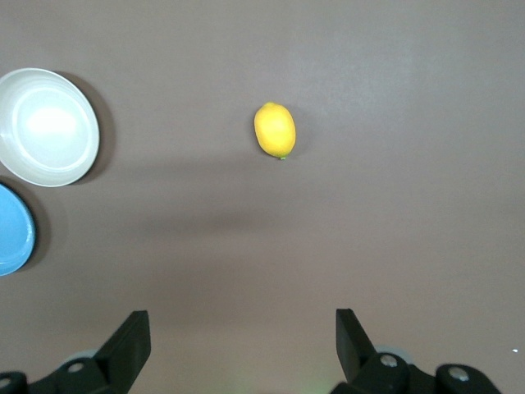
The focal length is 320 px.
* **the lemon width estimate:** 6.2 centimeters
